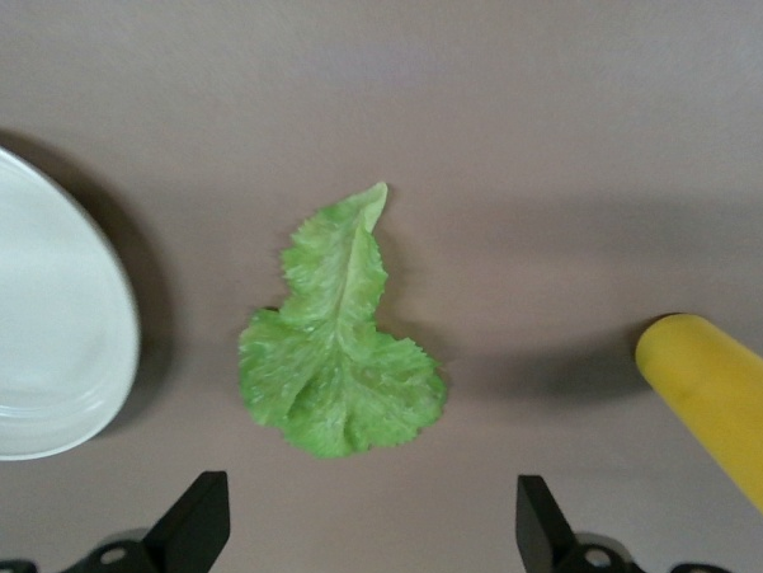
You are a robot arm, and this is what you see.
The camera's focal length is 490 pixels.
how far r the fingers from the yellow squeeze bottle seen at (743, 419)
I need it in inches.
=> 6.0 inches, roughly.
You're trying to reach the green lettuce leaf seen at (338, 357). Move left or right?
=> I'd say left.
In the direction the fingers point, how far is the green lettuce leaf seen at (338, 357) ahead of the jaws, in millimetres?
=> 119 millimetres ahead.
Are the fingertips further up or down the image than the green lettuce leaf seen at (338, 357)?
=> In the image, the fingertips appear further down.
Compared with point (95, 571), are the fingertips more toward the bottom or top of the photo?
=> The fingertips are closer to the top edge than point (95, 571).
